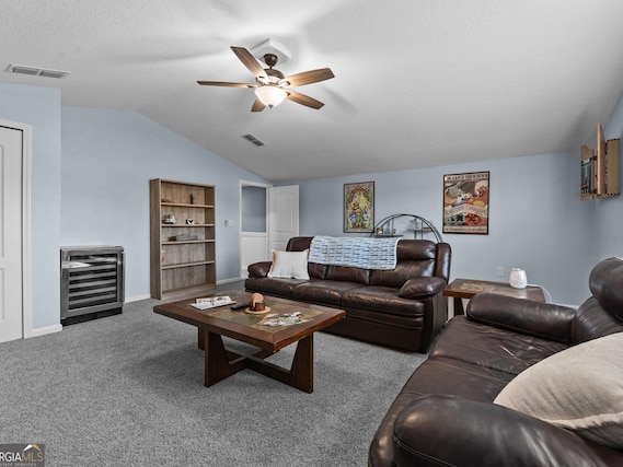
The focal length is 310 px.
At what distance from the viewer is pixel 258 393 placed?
6.89 ft

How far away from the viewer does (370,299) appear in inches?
115

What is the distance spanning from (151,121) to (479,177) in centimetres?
504

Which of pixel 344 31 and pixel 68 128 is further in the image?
pixel 68 128

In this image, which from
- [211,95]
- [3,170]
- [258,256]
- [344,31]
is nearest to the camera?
[344,31]

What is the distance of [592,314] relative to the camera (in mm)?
1554

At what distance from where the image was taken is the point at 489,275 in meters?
4.51

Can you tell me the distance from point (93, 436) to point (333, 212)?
4916 millimetres

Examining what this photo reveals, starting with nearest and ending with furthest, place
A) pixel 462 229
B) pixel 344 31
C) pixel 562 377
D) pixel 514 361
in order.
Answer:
1. pixel 562 377
2. pixel 514 361
3. pixel 344 31
4. pixel 462 229

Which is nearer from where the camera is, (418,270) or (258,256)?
(418,270)

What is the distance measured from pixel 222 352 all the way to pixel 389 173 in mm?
4174

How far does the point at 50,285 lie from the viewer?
11.2 ft

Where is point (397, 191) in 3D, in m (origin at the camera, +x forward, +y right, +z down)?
(5.31, 1.49, -0.71)

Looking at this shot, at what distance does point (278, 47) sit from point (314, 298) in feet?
7.83

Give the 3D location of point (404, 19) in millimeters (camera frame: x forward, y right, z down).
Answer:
(2332, 705, -1616)

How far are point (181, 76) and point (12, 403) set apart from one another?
124 inches

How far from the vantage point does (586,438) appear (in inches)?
27.1

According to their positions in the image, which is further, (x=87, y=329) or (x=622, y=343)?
(x=87, y=329)

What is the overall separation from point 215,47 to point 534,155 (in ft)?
13.7

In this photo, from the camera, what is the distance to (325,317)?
7.17 ft

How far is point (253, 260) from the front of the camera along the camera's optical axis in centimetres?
678

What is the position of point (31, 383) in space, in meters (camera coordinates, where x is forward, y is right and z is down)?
(2.28, -1.95, 1.05)

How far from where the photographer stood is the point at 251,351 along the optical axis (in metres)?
2.77
